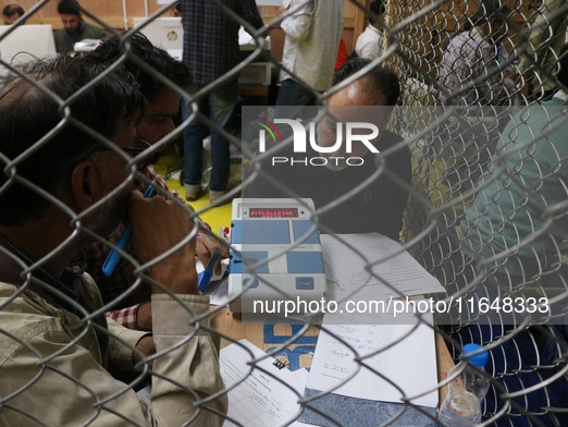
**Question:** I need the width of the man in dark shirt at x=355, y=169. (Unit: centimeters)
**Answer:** 40.1 centimeters wide.

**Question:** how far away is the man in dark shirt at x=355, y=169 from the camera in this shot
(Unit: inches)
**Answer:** The camera is 72.0 inches from the man in dark shirt at x=355, y=169.

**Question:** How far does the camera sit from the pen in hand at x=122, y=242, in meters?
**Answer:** 1.138 meters from the camera.

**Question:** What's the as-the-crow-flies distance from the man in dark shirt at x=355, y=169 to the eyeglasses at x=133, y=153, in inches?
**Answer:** Just about 33.8 inches.

